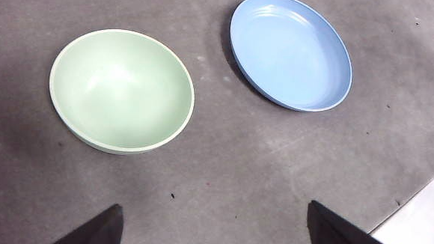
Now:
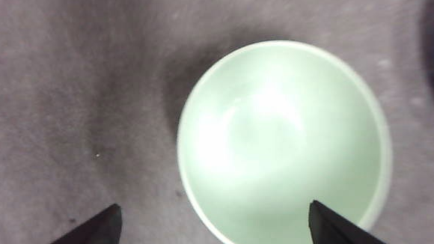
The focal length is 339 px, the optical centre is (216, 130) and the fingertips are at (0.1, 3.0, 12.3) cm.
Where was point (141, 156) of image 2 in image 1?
[28, 120]
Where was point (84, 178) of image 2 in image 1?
out of view
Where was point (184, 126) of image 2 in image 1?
[53, 87]
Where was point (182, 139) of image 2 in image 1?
[54, 95]
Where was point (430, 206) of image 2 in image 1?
[245, 139]
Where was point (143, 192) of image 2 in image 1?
[31, 145]
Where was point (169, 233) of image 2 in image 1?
[55, 170]
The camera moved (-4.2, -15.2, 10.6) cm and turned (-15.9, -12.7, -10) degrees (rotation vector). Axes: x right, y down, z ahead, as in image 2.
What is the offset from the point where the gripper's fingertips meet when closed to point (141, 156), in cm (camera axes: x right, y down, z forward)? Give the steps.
Same point in image 1: (28, 120)
Lens distortion: small
Corrected for the turn = (28, 120) rotated by (15.9, 12.7, 10) degrees = (121, 2)
Shift in y = 2 − 156 = -154 px
Pixels from centre = 2 − 130 = -128 px
Depth = (focal length × move down − pixels from centre × move ahead) / shift = (339 × (-15.2) − (-128) × 10.6) / (-154) = (-5152.8 − (-1356.8)) / (-154) = -3796 / (-154) = 24.6 cm
Right of the camera = (x − centre x) × depth / focal length = (141 − 216) × 24.6 / 339 = -5.4 cm
Down from the camera = (y − centre y) × depth / focal length = (156 − 130) × 24.6 / 339 = 1.9 cm
From the fingertips = (right, down, depth) − fingertips = (-5.4, 1.9, 24.6) − (0.1, 3.0, 12.3) = (-5.5, -1.1, 12.3) cm
Is that point where the fingertips would close? no
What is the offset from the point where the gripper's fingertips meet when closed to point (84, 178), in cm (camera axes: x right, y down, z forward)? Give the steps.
Same point in image 1: out of view, so can't triangulate
Depth ≈ 24.0 cm
Right of the camera = (x − centre x) × depth / focal length = (84 − 216) × 24.0 / 339 = -9.3 cm
Down from the camera = (y − centre y) × depth / focal length = (178 − 130) × 24.0 / 339 = 3.4 cm
From the fingertips = (right, down, depth) − fingertips = (-9.3, 3.4, 24.0) − (0.1, 3.0, 12.3) = (-9.4, 0.4, 11.7) cm
Is that point where the fingertips would close? no
